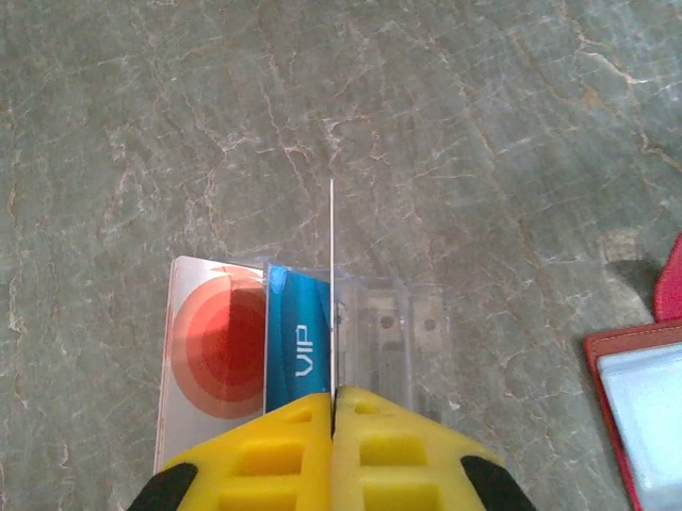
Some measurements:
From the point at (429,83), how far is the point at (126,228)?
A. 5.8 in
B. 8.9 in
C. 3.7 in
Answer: B. 8.9 in
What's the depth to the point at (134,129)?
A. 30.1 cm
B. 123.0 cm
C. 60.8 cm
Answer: A. 30.1 cm
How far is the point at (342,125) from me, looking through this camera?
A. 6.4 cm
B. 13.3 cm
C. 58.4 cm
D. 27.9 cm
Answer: D. 27.9 cm
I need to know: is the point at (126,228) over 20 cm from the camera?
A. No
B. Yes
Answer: B. Yes
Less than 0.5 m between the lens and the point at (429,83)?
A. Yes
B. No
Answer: A. Yes
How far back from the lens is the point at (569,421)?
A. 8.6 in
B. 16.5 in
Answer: A. 8.6 in
